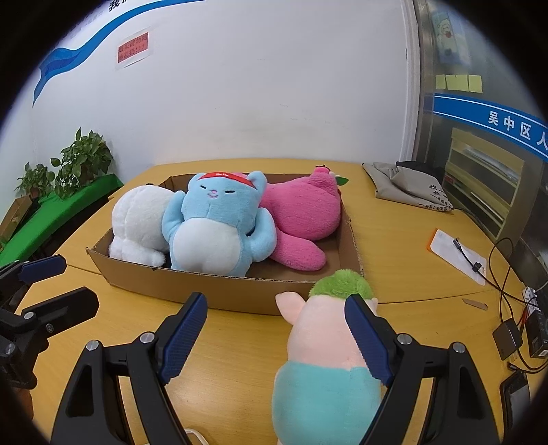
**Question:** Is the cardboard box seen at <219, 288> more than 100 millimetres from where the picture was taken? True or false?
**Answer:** True.

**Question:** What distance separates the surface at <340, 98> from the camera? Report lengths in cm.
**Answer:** 74.0

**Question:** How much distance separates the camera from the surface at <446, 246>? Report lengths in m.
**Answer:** 0.376

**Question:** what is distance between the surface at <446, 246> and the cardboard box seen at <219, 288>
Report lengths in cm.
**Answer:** 49.0

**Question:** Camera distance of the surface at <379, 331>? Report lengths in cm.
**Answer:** 7.5

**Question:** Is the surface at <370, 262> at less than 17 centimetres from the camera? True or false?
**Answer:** False.

